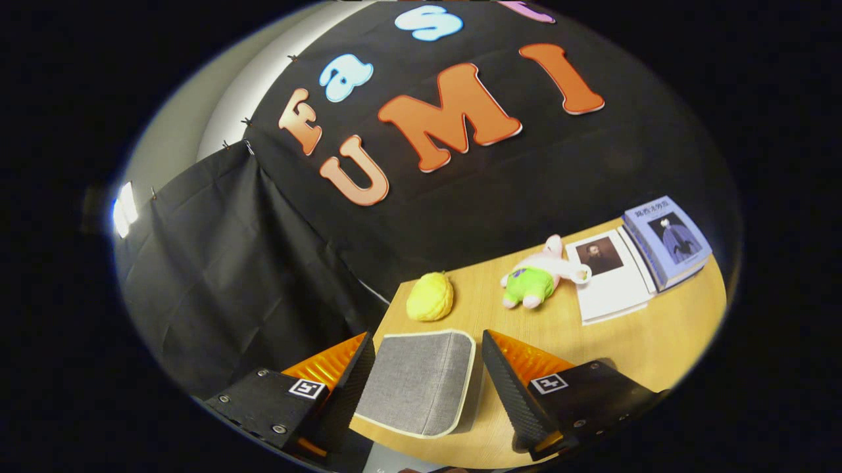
When the yellow plush at <430, 297> and the pink-and-green plush toy at <536, 276> are compared by distance to the camera, the closer is the pink-and-green plush toy.
The estimated depth of the grey fabric storage box at <418, 383> from the camera is thirty centimetres.
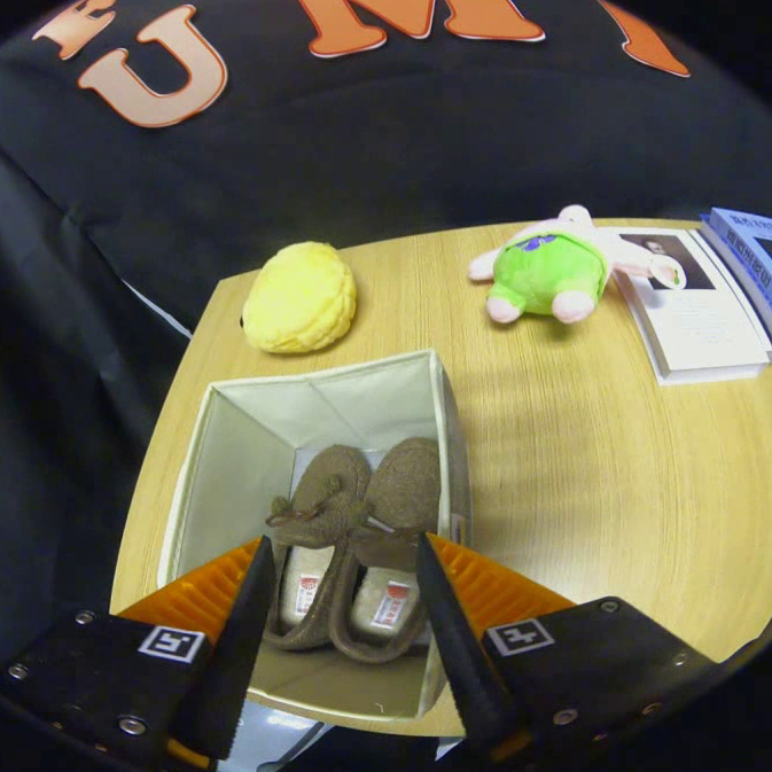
When the pale fabric storage box at <241, 430> and the yellow plush ball at <302, 298> are compared by distance to the camera, the closer is the pale fabric storage box.
